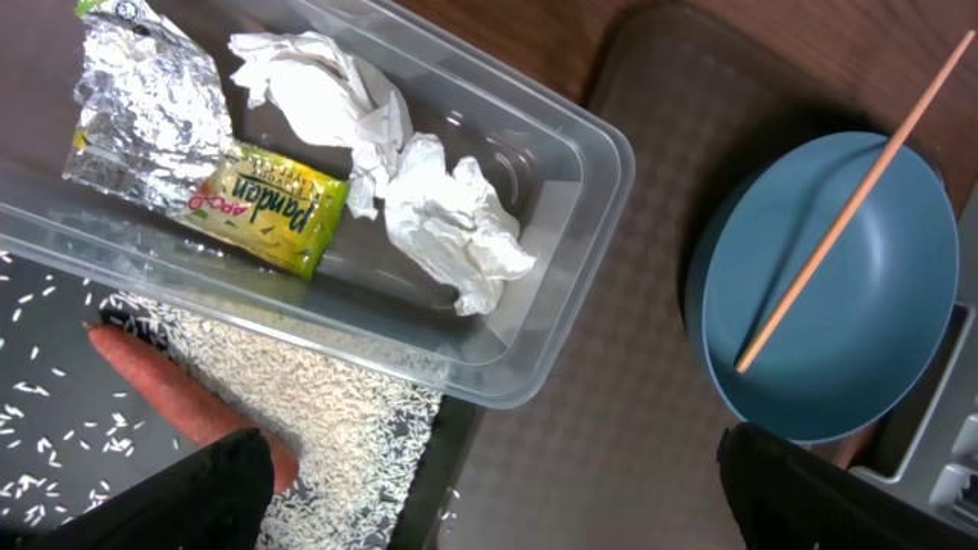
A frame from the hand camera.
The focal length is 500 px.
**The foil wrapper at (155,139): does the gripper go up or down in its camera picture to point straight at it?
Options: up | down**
up

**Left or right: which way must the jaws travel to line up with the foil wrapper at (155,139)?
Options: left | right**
left

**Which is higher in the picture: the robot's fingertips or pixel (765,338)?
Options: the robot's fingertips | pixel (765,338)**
pixel (765,338)

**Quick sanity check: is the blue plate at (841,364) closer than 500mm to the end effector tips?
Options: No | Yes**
Yes

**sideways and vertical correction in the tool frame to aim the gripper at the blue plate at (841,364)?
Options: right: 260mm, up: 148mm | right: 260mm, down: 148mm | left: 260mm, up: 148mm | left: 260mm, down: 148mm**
right: 260mm, down: 148mm

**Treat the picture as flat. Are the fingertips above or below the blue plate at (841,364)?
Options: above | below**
below

